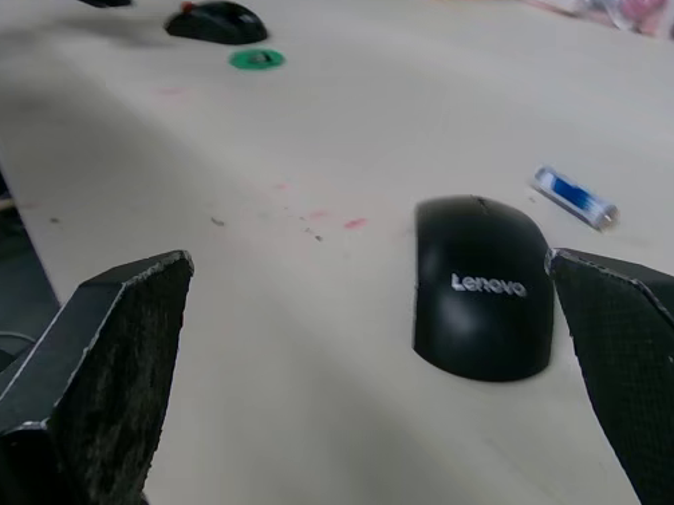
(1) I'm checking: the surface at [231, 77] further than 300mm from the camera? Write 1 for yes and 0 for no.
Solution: 1
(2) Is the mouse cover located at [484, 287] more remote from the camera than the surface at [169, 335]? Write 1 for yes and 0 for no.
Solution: 1
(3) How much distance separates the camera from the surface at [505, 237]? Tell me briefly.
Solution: It's about 216mm away.
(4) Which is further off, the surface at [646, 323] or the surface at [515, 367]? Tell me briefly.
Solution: The surface at [515, 367], by depth.
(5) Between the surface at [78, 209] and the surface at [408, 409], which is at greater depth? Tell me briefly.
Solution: The surface at [78, 209] is further away.
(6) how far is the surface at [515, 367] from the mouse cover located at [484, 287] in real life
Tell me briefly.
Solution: Just about 30mm.
